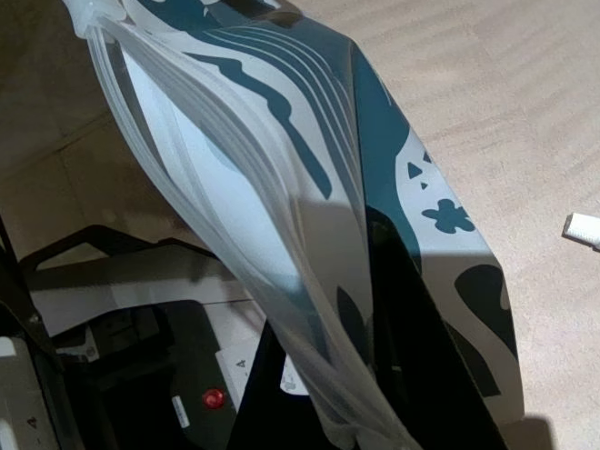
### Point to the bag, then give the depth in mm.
(271,137), 78 mm

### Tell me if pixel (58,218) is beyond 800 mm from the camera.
yes

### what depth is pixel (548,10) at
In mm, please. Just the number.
254

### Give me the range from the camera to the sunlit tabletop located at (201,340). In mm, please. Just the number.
can't see any sunlit tabletop

